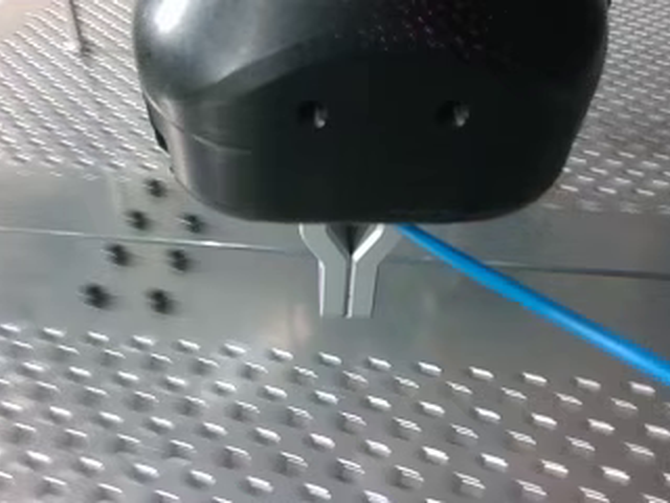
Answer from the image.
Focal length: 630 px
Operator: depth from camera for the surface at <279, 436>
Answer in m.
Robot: 0.231 metres
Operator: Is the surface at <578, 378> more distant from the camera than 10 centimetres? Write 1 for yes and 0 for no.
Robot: 1
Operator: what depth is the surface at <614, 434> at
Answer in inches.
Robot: 9.2 inches
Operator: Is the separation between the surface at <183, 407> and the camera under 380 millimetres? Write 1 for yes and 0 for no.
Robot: 1
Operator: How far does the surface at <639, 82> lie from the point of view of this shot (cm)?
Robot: 46.8 centimetres
